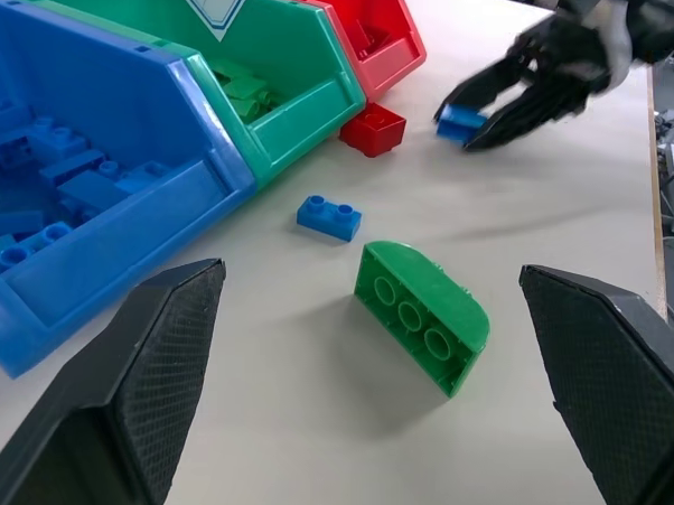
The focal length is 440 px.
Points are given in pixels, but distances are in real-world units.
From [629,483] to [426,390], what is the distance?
0.101m

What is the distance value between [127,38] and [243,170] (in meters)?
0.073

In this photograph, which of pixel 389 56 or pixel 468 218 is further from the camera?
pixel 389 56

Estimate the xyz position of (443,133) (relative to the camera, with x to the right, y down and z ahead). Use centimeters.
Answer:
(7.4, -8.2, 30.4)

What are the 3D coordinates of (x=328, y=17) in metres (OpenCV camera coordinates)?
(-0.005, -0.136, 0.254)

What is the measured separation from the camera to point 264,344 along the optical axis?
0.577ft

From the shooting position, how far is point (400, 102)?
351 mm

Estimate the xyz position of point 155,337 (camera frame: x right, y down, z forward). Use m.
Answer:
(-0.027, 0.013, 0.066)

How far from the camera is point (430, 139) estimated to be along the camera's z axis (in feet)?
1.021

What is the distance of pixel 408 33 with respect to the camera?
1.074 ft

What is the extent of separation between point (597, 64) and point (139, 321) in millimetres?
292

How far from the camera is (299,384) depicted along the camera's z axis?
0.537ft

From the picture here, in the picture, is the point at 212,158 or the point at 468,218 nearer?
the point at 212,158

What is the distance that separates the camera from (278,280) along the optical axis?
0.201 m

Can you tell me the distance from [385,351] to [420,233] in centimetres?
8.0

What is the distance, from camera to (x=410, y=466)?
0.470ft

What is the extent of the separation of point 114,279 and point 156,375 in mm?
94

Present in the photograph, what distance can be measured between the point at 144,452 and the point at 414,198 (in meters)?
0.215

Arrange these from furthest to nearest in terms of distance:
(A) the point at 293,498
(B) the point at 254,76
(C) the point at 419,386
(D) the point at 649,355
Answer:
(B) the point at 254,76 > (C) the point at 419,386 > (A) the point at 293,498 > (D) the point at 649,355

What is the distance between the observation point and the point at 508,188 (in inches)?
10.70

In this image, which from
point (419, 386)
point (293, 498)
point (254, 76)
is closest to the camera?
point (293, 498)

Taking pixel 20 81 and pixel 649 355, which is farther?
pixel 20 81

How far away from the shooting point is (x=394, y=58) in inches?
12.25
